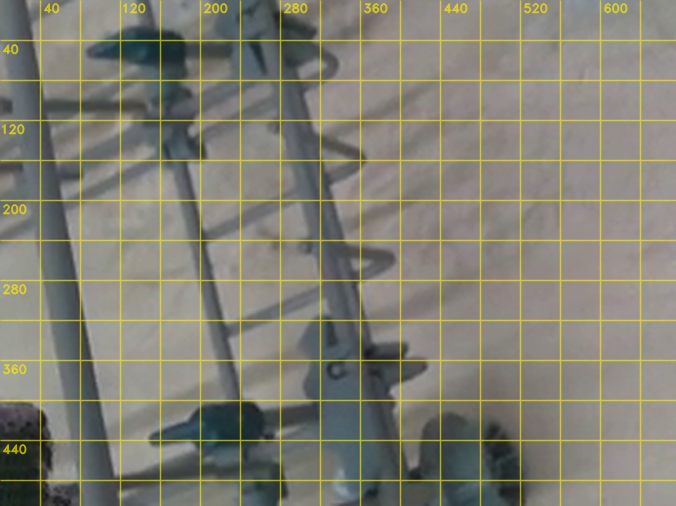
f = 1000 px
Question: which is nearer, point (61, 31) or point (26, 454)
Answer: point (26, 454)

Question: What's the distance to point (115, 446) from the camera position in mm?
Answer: 354 mm

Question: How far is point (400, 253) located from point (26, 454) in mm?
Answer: 214 mm

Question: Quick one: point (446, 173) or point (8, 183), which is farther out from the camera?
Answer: point (8, 183)

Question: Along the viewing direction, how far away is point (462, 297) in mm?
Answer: 294 mm

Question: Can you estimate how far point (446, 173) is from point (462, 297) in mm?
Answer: 38 mm

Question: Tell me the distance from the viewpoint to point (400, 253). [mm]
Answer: 306 mm

